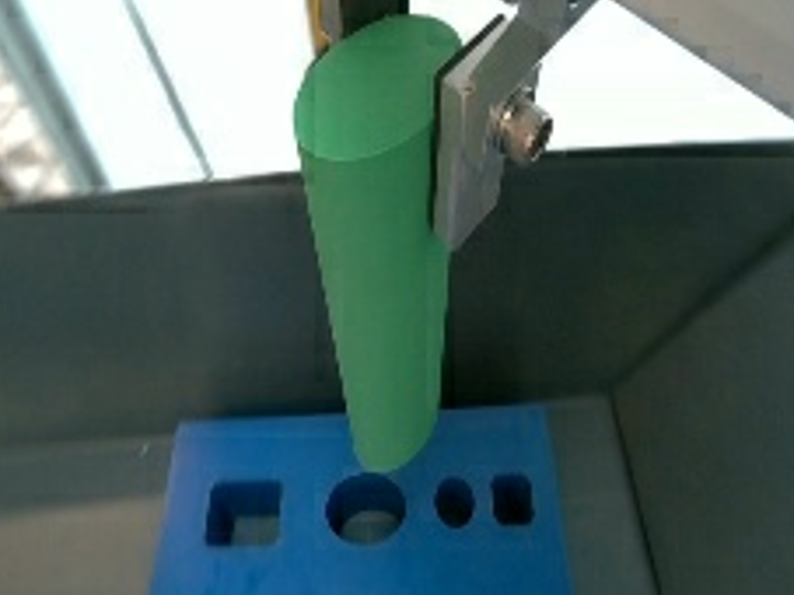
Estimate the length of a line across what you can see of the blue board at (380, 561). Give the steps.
Actual span ≈ 22.5 cm
Opposite edges: (159, 561), (564, 561)
Apparent span = 564 − 159 = 405 px
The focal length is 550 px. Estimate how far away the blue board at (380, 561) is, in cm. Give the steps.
Depth = focal length × actual span ÷ apparent span = 550 × 22.5 ÷ 405 = 30.6 cm
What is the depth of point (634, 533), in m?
0.348
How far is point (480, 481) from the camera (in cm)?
31.8
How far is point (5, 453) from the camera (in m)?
0.392
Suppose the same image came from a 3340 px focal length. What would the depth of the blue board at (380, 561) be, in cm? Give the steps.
Depth = focal length × actual span ÷ apparent span = 3340 × 22.5 ÷ 405 = 185.6 cm
